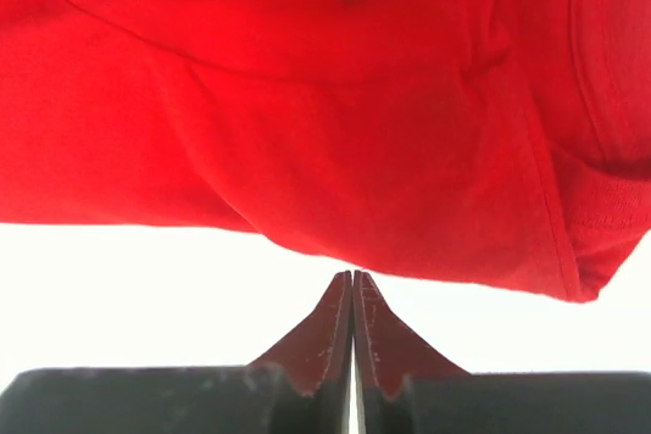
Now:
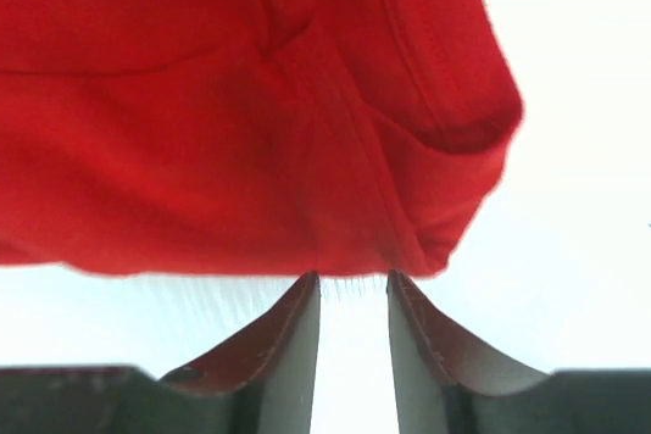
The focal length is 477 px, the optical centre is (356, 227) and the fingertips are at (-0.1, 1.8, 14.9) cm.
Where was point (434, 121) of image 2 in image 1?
[603, 154]
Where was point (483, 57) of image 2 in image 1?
out of view
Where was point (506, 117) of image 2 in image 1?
out of view
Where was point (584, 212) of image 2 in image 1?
out of view
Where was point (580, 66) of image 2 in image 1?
out of view
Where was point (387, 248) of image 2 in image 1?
[547, 270]
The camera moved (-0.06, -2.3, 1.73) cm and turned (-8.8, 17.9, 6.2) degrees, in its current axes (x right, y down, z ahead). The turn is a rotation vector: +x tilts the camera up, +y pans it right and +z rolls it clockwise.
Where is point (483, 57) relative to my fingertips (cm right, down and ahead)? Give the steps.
In image 1: out of view, so can't triangulate
Depth by eye ≈ 13.9 cm
Right of the camera = (x - centre x) * depth / focal length = (483 - 356) * 13.9 / 477 = 3.7 cm
Down from the camera = (y - centre y) * depth / focal length = (57 - 227) * 13.9 / 477 = -5.0 cm
From the fingertips = (right, down, depth) - fingertips = (3.7, -5.0, 13.9) - (-0.1, 1.8, 14.9) = (3.8, -6.8, -1.0) cm
Would closing now pinch that exact spot? no
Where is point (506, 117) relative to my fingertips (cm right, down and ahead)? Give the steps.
In image 1: out of view, so can't triangulate
Depth by eye ≈ 14.6 cm
Right of the camera = (x - centre x) * depth / focal length = (506 - 356) * 14.6 / 477 = 4.6 cm
Down from the camera = (y - centre y) * depth / focal length = (117 - 227) * 14.6 / 477 = -3.4 cm
From the fingertips = (right, down, depth) - fingertips = (4.6, -3.4, 14.6) - (-0.1, 1.8, 14.9) = (4.7, -5.2, -0.3) cm
Would closing now pinch that exact spot? no
